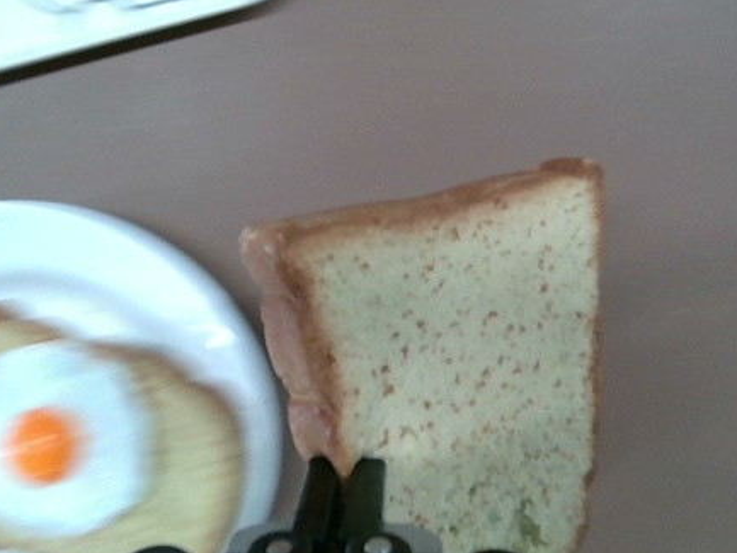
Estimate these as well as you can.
> If I'm looking through this camera, how far away is the surface at x=613, y=237?
0.355 m
> Please tell me the depth of the surface at x=234, y=194 as seen from the camera.
0.332 m
> Estimate how far from the lens the surface at x=310, y=334 is.
0.161 m
> Guess how far the surface at x=186, y=524 is from the lens.
0.305 m
> Say the depth of the surface at x=484, y=337.
0.177 m
